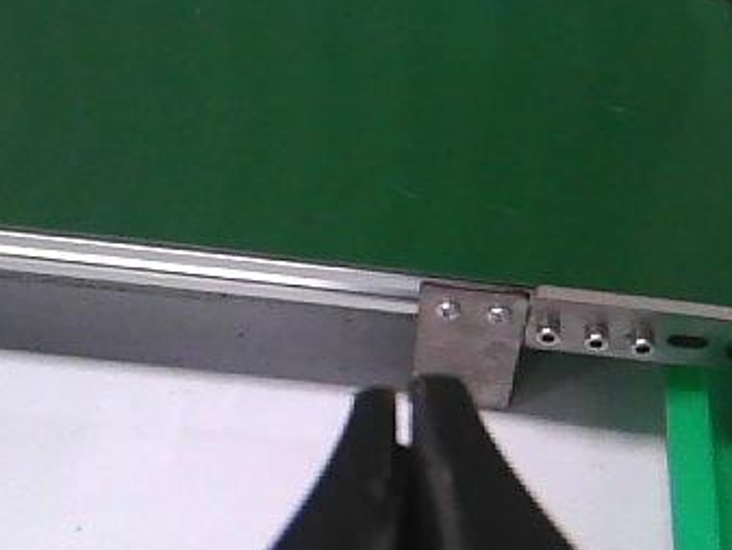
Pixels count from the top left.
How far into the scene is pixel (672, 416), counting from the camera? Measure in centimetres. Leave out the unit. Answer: 34.1
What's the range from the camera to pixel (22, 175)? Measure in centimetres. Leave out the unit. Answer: 33.4
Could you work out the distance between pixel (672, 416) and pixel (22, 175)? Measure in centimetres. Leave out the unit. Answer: 21.6
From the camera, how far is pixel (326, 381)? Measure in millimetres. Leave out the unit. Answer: 374
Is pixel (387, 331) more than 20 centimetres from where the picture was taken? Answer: Yes.
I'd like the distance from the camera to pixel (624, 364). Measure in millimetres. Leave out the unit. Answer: 379
